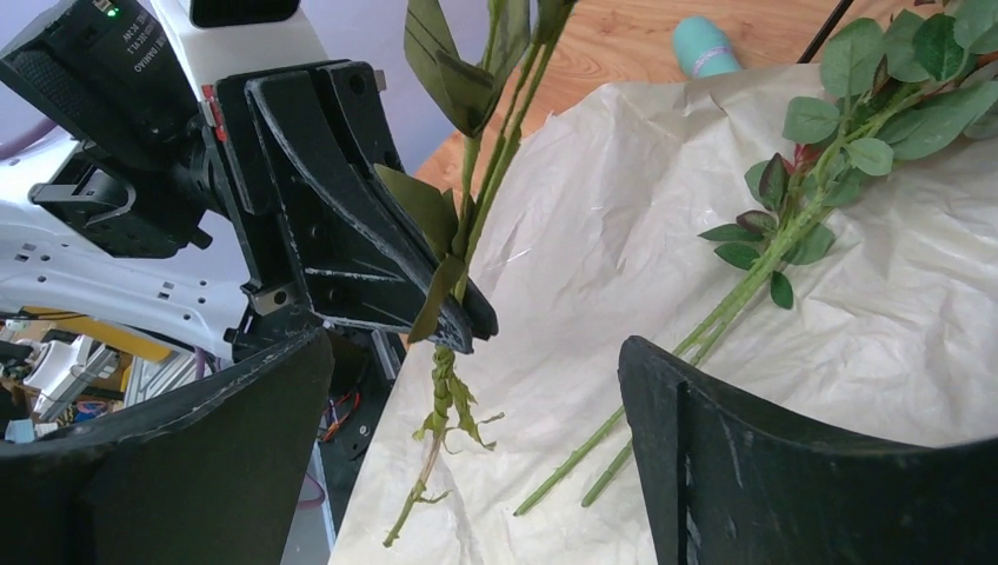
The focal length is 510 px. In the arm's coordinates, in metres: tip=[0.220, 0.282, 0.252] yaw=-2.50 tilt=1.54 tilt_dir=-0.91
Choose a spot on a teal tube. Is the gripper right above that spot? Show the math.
Teal tube: pixel (702, 46)
Going straight down, the gripper lands at: (706, 506)
Offset right in the image ≈ 0.100 m
Offset up in the image ≈ 0.358 m
Image right, in the arm's axes = (cos(yaw), sin(yaw)) = (cos(-2.50), sin(-2.50)) = (-0.801, -0.598)
Image up, in the arm's axes = (-sin(yaw), cos(yaw)) = (0.598, -0.801)
Move = offset right · image right + offset up · image up = 0.100 · (-0.801, -0.598) + 0.358 · (0.598, -0.801) = (0.134, -0.347) m
New position = tip + move = (0.220, 0.282) + (0.134, -0.347) = (0.354, -0.065) m
Length of the move = √(0.134² + (-0.347)²) = 0.372 m
Lined up (within 0.02 m)? 0.372 ≥ 0.02, so no
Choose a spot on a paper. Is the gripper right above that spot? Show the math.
Paper: pixel (597, 271)
Going straight down, the gripper lands at: (706, 506)
Offset right in the image ≈ -0.041 m
Offset up in the image ≈ 0.192 m
Image right, in the arm's axes = (cos(yaw), sin(yaw)) = (cos(-2.50), sin(-2.50)) = (-0.801, -0.598)
Image up, in the arm's axes = (-sin(yaw), cos(yaw)) = (0.598, -0.801)
Move = offset right · image right + offset up · image up = -0.041 · (-0.801, -0.598) + 0.192 · (0.598, -0.801) = (0.148, -0.129) m
New position = tip + move = (0.220, 0.282) + (0.148, -0.129) = (0.368, 0.153) m
Length of the move = √(0.148² + (-0.129)²) = 0.196 m
Lined up (within 0.02 m)? 0.196 ≥ 0.02, so no
